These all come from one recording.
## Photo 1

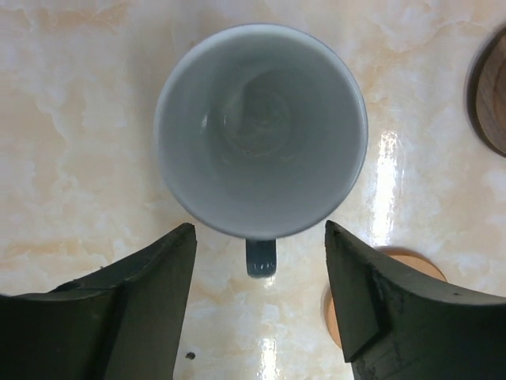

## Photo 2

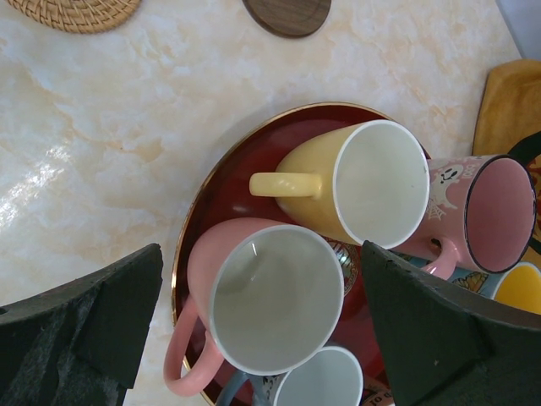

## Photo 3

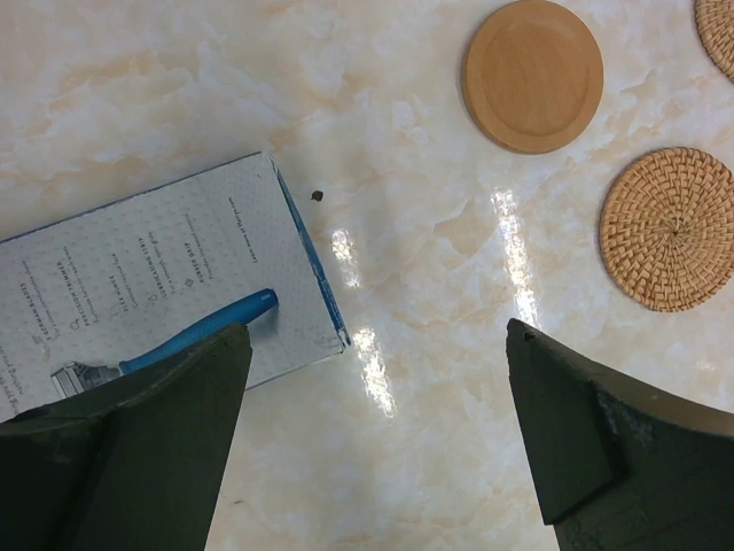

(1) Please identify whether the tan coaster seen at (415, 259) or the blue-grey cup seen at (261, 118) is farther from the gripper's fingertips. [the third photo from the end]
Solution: The tan coaster.
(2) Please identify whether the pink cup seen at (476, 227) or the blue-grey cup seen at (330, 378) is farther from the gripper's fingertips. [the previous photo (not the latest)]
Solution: The pink cup.
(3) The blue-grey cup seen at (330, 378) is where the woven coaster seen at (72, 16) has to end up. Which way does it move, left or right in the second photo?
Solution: Right.
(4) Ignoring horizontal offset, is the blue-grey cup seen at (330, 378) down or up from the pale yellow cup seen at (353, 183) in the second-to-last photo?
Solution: Down.
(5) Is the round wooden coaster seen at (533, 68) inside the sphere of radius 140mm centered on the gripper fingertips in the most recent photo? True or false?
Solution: False.
